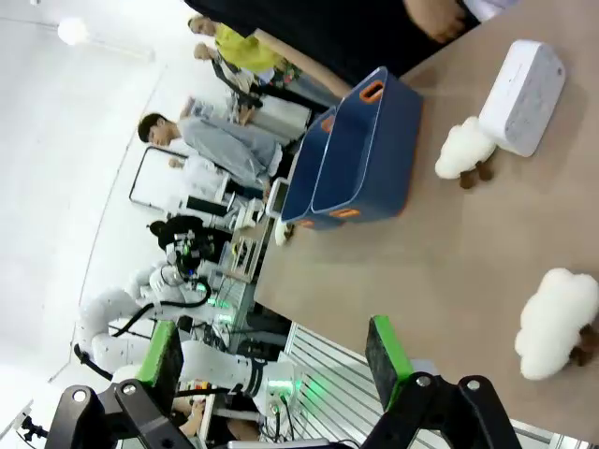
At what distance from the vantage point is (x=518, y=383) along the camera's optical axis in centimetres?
26.7

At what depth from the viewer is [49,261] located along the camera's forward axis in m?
3.857

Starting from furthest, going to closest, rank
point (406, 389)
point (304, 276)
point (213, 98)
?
point (213, 98)
point (304, 276)
point (406, 389)

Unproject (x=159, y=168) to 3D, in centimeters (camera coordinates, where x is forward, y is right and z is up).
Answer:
(493.0, -219.8, 97.6)

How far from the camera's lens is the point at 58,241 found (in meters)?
3.950

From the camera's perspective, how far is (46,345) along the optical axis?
12.115 feet

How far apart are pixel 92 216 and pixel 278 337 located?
359.0 centimetres

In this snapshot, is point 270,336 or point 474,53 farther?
point 270,336

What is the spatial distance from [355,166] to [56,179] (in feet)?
16.016

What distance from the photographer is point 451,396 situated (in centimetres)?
9.3

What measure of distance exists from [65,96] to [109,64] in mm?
866

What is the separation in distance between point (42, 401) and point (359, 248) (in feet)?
15.844

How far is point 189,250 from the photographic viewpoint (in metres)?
1.216

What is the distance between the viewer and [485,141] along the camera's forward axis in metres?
0.380

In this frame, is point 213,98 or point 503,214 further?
point 213,98

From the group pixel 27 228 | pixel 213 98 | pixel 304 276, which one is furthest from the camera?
pixel 213 98

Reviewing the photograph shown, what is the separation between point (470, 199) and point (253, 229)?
203.9 centimetres

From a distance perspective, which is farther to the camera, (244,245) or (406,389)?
(244,245)

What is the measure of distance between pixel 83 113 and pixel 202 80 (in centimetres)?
199.6

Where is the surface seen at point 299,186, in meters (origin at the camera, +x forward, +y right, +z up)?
(0.900, -0.003, 0.119)

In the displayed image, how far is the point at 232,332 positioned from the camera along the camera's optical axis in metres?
2.067

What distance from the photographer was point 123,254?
14.683ft

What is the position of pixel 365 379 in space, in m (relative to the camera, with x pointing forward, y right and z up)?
(0.730, 0.153, -0.346)
